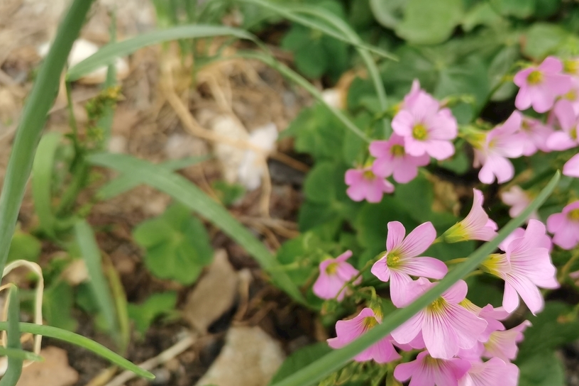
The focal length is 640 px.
**Assess if the pink flower cluster at pixel (x=405, y=147) is at a larger distance from the camera than the rock at pixel (x=244, y=362). (Y/N)**
N

**Please compare the pink flower at pixel (x=443, y=323) and the narrow grass leaf at pixel (x=201, y=208) and say which is nearer to the camera. Tell me briefly.**
Closer: the pink flower

**For this image, is the camera closer to the point at (x=420, y=274) or not, when compared with the point at (x=239, y=334)? (Y/N)**
Y

**15 inches: is the point at (x=258, y=141) farther than that from the camera? (Y/N)**
N

**Compute the norm of the vector from the pink flower cluster at pixel (x=405, y=147) to the pink flower at pixel (x=443, y=323). I need it in inches. Tell me briefly.**
Just about 1.6 inches.

**Estimate the real-world distance between the rock at pixel (x=244, y=362) and the narrow grass leaf at pixel (x=201, y=208). I need it in inches. Tell me briefly.**
Roughly 1.6 inches in a straight line.

